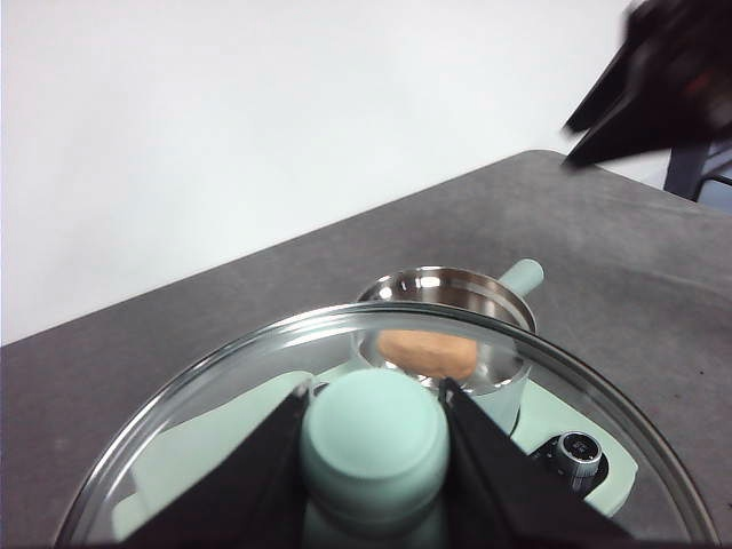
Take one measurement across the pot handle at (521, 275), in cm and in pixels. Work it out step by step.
Actual span ≈ 3.1 cm
Opposite edges: (513, 265), (533, 288)
Span in the image = √((533 - 513)² + (288 - 265)²) = 30 px
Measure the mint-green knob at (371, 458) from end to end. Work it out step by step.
Actual span ≈ 3.0 cm
Opposite edges: (357, 526), (390, 371)
Span in the image = √((390 - 357)² + (526 - 371)²) = 158 px
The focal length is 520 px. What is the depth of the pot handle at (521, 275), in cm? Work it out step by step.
Depth = focal length · actual span / span in the image = 520 · 3.1 / 30 = 53.7 cm
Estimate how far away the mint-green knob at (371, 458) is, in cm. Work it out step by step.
Depth = focal length · actual span / span in the image = 520 · 3.0 / 158 = 9.9 cm
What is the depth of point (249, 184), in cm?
73.1
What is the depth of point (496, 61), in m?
0.899
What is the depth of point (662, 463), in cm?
13.5
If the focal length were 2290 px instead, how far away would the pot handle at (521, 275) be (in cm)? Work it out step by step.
Depth = focal length · actual span / span in the image = 2290 · 3.1 / 30 = 236.6 cm
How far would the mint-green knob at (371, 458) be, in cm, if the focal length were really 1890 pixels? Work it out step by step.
Depth = focal length · actual span / span in the image = 1890 · 3.0 / 158 = 35.9 cm
